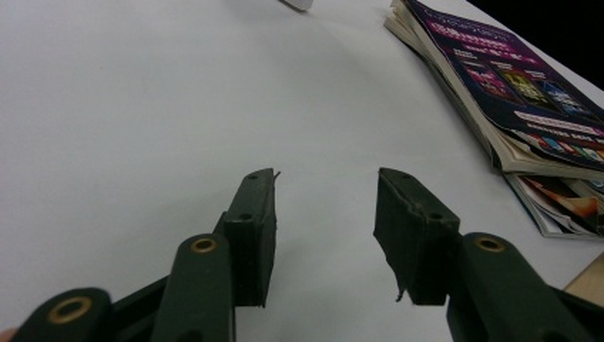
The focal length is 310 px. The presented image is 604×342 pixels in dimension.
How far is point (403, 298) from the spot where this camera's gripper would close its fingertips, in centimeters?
5.9

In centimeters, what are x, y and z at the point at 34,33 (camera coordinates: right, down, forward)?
(-15.1, -7.8, 17.4)

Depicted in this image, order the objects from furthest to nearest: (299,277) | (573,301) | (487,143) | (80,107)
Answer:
(487,143) → (80,107) → (299,277) → (573,301)

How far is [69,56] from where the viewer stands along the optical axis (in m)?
0.17

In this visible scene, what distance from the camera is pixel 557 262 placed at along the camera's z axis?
0.561ft

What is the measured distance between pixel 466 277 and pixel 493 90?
24.5 cm

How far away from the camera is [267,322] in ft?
0.35

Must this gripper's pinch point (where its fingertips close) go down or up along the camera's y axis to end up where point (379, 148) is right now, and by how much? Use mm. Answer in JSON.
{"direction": "up", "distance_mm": 22}

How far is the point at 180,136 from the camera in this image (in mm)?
154

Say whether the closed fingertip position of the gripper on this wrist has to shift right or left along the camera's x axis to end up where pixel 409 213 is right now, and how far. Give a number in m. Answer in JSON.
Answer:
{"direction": "right", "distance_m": 0.018}

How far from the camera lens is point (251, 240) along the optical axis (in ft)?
0.24

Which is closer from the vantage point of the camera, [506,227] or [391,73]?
[506,227]

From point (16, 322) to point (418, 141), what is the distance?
0.21 metres

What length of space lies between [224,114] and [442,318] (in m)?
0.14

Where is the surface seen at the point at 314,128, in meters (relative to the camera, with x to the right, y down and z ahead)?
(0.008, -0.026, 0.189)

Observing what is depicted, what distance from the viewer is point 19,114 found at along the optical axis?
0.14 m

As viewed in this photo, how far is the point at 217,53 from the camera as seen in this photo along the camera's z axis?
0.21 m

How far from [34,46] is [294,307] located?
19.2 centimetres

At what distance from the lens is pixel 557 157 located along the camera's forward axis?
199mm

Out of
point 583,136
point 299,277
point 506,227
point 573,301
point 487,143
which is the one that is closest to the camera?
point 573,301

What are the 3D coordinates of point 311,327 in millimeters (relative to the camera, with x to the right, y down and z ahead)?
(4, 56, 111)

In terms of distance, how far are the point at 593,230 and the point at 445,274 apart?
18.2cm

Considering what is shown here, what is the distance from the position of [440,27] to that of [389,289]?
0.30 m

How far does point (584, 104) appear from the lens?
0.986ft

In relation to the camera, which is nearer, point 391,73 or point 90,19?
point 90,19

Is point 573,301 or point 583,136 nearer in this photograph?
point 573,301

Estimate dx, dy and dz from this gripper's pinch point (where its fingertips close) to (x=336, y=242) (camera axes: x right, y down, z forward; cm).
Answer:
(0.6, 2.5, 2.5)
